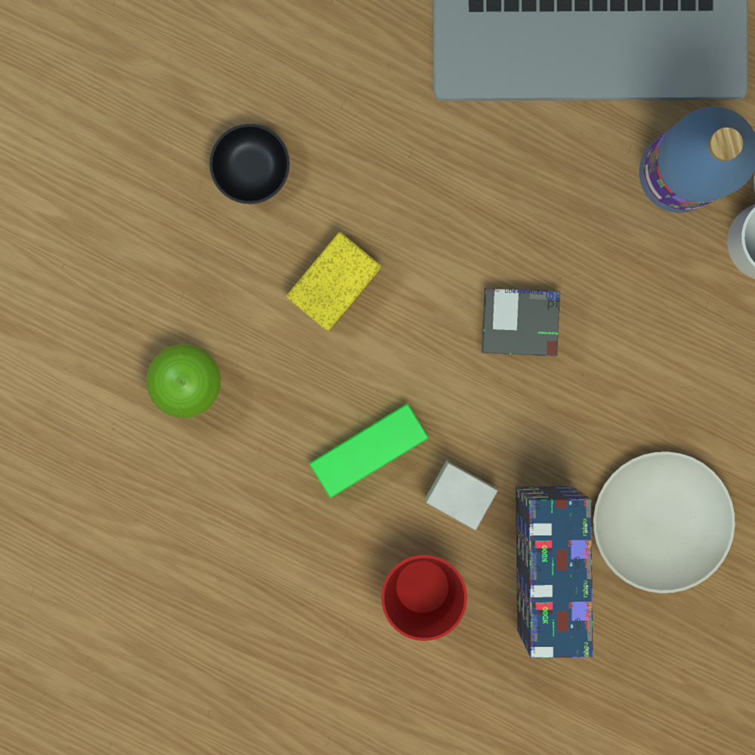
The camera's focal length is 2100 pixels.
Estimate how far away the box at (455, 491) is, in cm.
220.7
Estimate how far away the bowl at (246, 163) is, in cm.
225.8
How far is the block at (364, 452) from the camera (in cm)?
224.5
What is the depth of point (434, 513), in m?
2.28
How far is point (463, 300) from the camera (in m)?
2.27
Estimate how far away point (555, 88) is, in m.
2.26
